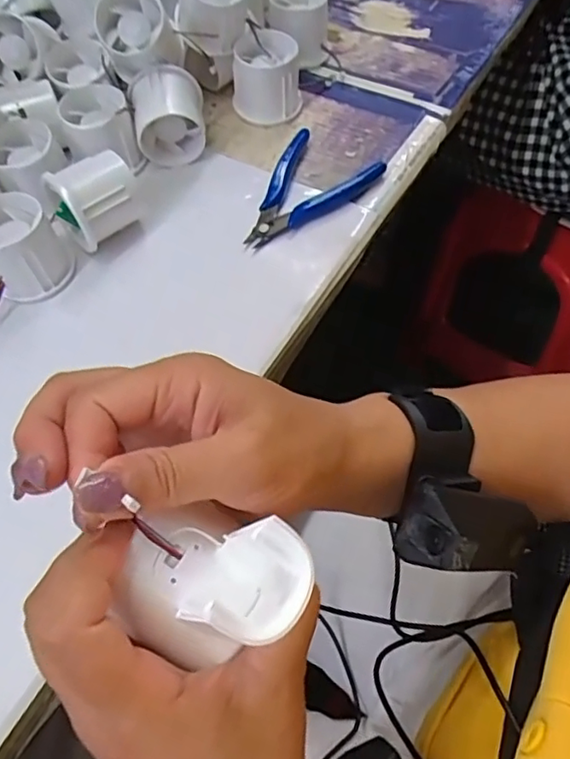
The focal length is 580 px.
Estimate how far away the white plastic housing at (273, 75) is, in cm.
48.1
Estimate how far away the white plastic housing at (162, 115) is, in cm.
45.4
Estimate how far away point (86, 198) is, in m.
0.387
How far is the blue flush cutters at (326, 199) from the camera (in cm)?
43.6
